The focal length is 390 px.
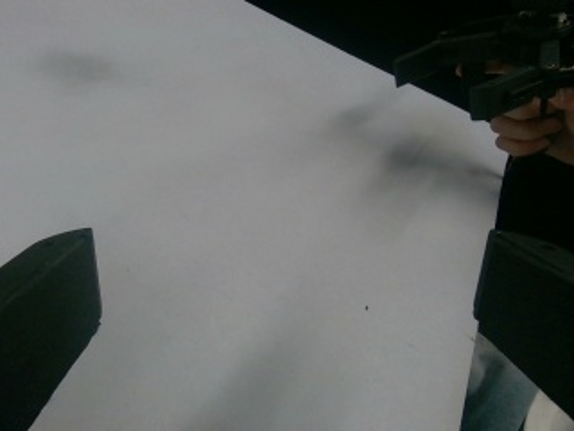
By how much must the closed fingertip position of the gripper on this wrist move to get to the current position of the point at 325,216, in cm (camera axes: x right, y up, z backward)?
(2.7, 0.7, -16.1)

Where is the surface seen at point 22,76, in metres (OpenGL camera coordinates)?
(-0.194, 0.102, -0.267)

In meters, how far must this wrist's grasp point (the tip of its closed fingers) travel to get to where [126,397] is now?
0.093

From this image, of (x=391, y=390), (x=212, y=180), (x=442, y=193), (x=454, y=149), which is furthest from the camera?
(x=454, y=149)

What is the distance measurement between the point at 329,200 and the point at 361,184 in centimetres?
4.7

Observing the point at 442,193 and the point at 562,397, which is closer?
the point at 562,397

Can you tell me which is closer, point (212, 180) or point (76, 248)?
point (76, 248)

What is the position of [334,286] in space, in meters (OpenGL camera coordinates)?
(0.027, -0.041, -0.229)

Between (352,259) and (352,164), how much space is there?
117mm

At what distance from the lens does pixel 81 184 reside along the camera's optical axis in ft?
0.703

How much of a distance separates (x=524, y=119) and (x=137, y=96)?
315mm

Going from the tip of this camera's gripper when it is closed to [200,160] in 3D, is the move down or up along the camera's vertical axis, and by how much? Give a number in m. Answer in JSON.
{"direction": "up", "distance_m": 0.046}

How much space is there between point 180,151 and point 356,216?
0.440ft

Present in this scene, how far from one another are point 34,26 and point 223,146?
214mm

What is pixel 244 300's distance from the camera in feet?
0.649

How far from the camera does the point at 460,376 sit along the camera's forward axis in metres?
0.213

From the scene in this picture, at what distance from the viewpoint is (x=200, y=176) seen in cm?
25.7

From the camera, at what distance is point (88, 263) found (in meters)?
0.077

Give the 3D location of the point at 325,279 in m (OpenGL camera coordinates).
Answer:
(0.022, -0.037, -0.230)

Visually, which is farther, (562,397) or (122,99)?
(122,99)

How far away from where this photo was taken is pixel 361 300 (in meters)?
0.228

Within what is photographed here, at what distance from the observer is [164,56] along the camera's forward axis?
1.212 feet

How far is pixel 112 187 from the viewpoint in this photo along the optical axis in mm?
220

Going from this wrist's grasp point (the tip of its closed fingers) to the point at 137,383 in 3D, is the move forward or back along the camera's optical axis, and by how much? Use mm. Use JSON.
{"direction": "forward", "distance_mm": 35}

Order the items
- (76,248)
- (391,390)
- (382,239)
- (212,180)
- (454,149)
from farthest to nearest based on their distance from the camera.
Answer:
(454,149) → (382,239) → (212,180) → (391,390) → (76,248)

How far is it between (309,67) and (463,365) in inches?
14.74

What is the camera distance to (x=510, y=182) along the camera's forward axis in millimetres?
436
